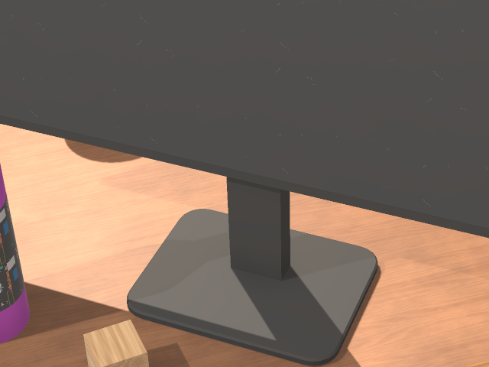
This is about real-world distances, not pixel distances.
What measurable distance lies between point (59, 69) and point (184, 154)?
0.466ft

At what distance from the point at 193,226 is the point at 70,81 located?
0.734 ft

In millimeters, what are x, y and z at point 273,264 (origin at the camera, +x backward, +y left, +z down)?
(-1144, -28, 81)

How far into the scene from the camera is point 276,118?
1.019 m

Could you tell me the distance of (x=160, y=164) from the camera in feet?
4.349

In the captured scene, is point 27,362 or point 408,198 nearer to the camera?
point 408,198

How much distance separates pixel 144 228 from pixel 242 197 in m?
0.172

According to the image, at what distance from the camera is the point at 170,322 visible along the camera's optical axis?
43.90 inches

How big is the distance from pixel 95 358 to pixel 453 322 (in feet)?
1.135

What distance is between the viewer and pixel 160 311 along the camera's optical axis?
3.689ft

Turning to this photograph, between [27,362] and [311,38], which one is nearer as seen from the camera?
[311,38]

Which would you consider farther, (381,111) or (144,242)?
(144,242)

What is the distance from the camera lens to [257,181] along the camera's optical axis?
1.073m

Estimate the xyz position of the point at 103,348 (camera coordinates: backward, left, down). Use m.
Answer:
(-1.039, 0.127, 0.148)

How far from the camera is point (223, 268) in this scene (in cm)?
117.0

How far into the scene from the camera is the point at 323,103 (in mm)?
989

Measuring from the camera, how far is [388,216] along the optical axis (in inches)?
48.89
